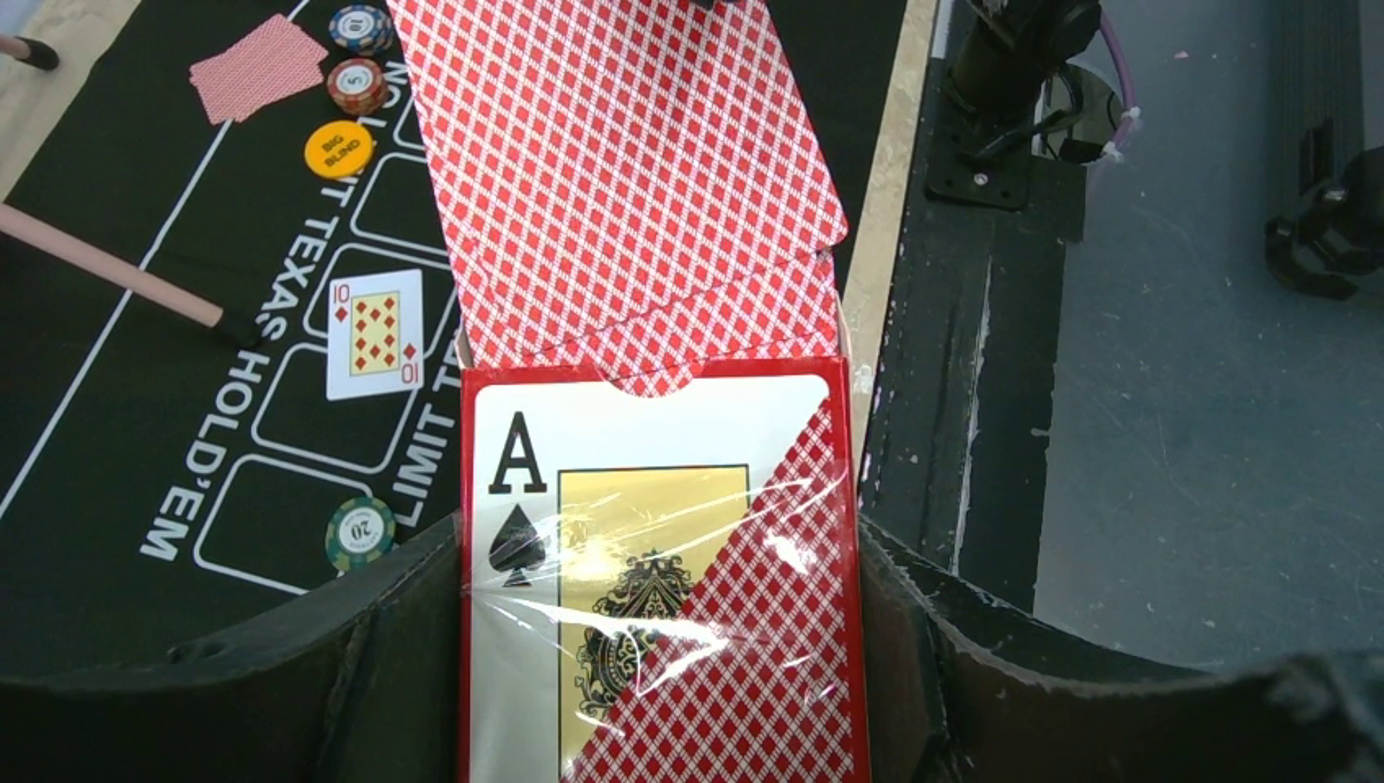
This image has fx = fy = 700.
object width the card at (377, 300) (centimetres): 6
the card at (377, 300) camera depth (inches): 19
